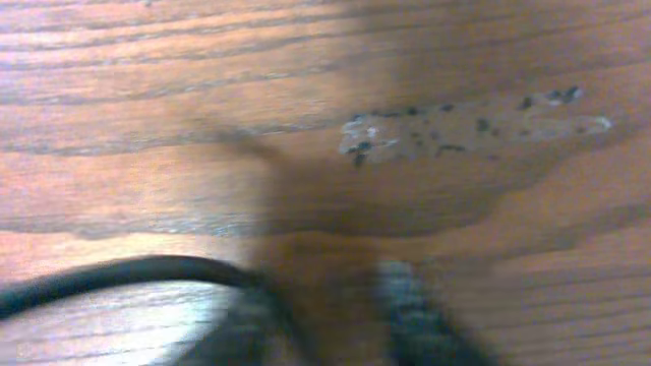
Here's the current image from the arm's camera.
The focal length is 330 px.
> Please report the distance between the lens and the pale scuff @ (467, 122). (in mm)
101mm
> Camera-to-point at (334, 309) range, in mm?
97mm
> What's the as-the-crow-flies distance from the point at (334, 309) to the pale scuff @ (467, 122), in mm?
69mm
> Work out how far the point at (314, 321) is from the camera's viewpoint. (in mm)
97mm
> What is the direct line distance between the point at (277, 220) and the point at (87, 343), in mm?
67mm
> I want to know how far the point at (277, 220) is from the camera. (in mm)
100mm
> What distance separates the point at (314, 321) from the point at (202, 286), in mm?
35mm
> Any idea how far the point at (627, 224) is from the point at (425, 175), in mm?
61mm
